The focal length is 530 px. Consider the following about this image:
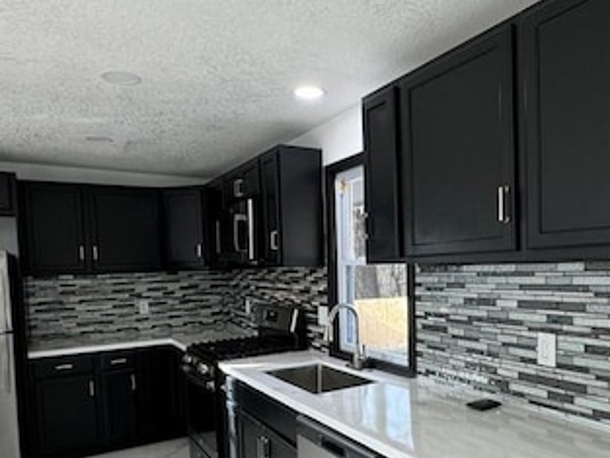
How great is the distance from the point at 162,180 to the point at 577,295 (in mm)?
4089

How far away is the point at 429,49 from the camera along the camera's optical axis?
2.21 metres

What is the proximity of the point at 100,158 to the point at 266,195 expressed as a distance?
5.32ft

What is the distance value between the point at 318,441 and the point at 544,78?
1497 millimetres

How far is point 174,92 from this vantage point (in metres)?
2.82

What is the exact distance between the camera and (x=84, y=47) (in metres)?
2.32

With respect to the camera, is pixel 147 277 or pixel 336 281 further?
pixel 147 277

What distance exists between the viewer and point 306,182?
3373mm

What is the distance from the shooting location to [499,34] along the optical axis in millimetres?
1631

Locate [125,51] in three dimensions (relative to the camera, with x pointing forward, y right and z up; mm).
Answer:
(2335, -685, 679)

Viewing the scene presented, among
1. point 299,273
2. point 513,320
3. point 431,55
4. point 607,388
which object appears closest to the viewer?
point 607,388

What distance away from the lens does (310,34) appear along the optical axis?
2.12 m

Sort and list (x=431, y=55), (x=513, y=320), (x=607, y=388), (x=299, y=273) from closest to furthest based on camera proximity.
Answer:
(x=607, y=388), (x=513, y=320), (x=431, y=55), (x=299, y=273)

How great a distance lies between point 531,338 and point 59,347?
11.7 ft

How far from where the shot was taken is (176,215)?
4.70 metres

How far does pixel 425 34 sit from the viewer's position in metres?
2.07

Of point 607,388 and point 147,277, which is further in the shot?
point 147,277

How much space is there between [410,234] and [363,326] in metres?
1.08

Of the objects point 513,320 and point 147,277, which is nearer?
point 513,320

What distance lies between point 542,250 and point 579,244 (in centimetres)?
13

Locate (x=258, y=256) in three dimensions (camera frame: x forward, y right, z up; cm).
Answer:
(358, -28, -20)

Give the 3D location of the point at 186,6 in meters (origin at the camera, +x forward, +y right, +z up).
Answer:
(1.95, -0.37, 0.72)

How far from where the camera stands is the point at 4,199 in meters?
4.04
